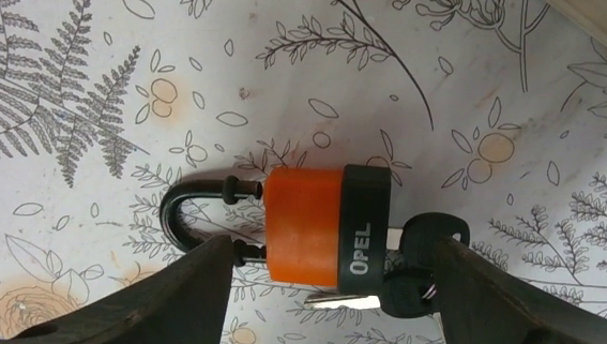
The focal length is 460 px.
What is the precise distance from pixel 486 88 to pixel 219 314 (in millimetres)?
111

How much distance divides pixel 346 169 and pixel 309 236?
25 mm

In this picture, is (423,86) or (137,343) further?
(423,86)

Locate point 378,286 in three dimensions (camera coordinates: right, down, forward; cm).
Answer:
(2.6, 4.0, 16.0)

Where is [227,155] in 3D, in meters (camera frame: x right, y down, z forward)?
(-0.027, -0.006, 0.169)

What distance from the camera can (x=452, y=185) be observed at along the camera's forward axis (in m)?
0.17

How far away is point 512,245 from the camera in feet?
0.57

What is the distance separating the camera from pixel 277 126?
163mm

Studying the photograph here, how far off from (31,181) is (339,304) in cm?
12.7

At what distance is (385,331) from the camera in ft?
0.64

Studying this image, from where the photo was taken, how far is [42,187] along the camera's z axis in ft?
0.59

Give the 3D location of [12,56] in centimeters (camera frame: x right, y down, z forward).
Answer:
(-9.6, -3.8, 16.1)

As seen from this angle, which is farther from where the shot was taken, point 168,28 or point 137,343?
point 168,28

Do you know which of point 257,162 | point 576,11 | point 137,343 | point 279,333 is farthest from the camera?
point 279,333

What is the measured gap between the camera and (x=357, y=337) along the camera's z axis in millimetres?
197

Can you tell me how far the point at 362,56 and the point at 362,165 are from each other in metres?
0.04

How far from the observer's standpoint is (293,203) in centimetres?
15.4

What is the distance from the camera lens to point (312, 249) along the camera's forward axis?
156 mm

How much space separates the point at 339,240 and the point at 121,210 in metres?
0.09

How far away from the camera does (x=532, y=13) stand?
142 mm

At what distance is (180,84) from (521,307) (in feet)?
0.41

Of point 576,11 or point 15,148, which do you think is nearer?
point 576,11

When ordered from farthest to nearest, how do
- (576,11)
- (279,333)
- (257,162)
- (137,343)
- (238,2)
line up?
(279,333) → (257,162) → (238,2) → (576,11) → (137,343)
